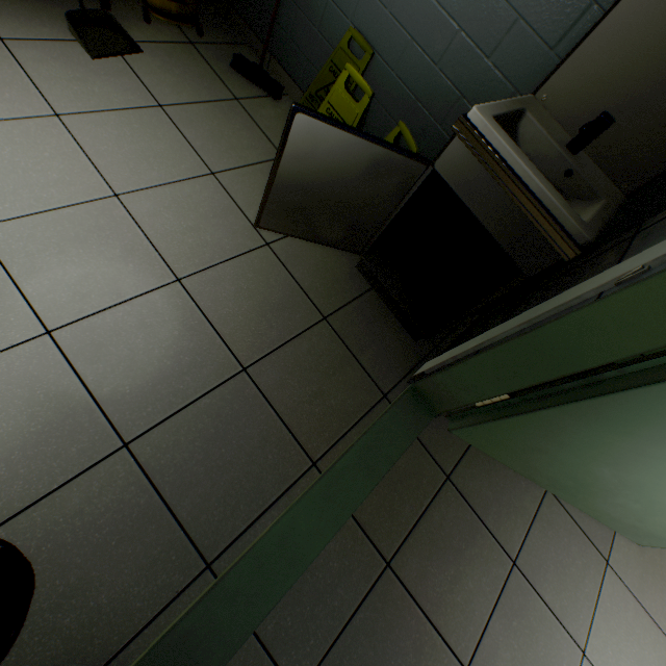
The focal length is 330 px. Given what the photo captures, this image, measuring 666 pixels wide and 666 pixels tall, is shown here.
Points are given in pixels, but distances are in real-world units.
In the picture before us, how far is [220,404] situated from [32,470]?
0.59 meters

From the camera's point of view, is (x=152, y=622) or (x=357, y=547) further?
(x=357, y=547)

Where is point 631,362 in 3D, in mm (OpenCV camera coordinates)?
(937, 93, 1047)

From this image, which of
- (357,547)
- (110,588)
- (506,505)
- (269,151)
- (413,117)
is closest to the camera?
(110,588)

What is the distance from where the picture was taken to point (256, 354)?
1498 mm

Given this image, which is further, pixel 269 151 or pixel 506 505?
pixel 269 151

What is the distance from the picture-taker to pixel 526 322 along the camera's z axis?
1231 mm

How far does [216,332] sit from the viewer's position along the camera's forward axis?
146 centimetres

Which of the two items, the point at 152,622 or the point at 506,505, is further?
the point at 506,505

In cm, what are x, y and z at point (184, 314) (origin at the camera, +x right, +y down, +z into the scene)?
(-64, -8, 144)

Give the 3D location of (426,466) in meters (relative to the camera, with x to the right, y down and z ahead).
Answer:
(0.45, 0.65, 1.62)

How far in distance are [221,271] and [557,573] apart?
7.39ft

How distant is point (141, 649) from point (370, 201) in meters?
1.79

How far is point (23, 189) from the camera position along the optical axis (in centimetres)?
137

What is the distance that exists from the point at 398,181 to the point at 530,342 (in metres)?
0.84

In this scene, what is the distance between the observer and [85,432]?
1.14 metres

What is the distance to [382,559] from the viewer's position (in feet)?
4.48

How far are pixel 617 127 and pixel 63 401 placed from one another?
2320 mm

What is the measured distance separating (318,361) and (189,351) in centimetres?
58

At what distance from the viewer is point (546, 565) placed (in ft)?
5.50

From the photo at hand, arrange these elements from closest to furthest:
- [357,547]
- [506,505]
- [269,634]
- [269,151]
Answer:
[269,634]
[357,547]
[506,505]
[269,151]

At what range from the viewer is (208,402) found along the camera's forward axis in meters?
1.33

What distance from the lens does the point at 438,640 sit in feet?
4.36
